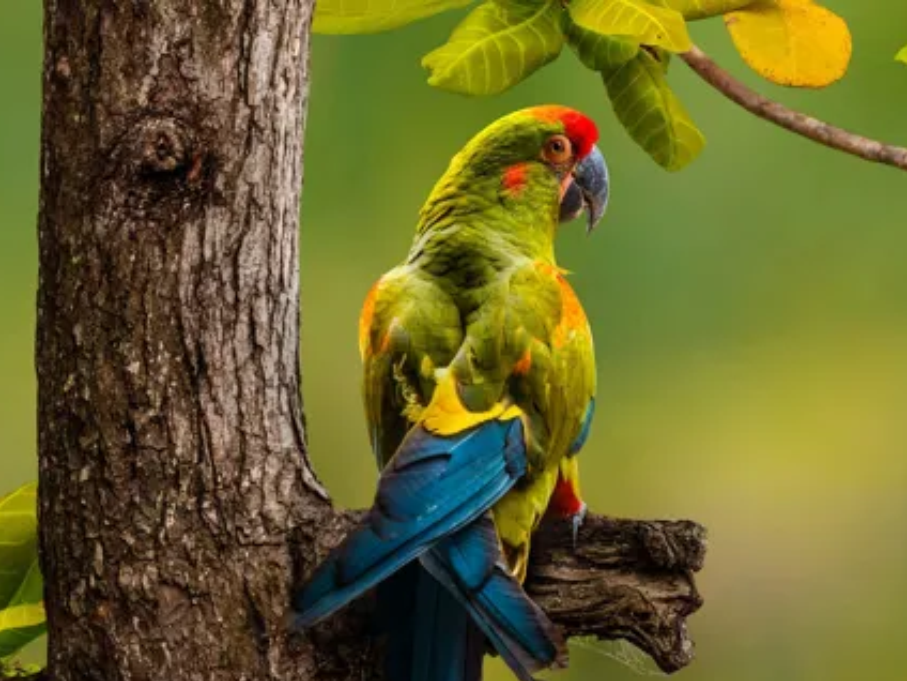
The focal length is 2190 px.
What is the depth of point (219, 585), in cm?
123.2
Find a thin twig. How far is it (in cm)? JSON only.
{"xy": [843, 138], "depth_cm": 134.0}
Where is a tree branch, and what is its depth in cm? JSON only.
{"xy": [604, 581], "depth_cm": 124.3}
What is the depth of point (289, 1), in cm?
124.7
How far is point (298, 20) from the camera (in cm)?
125.4
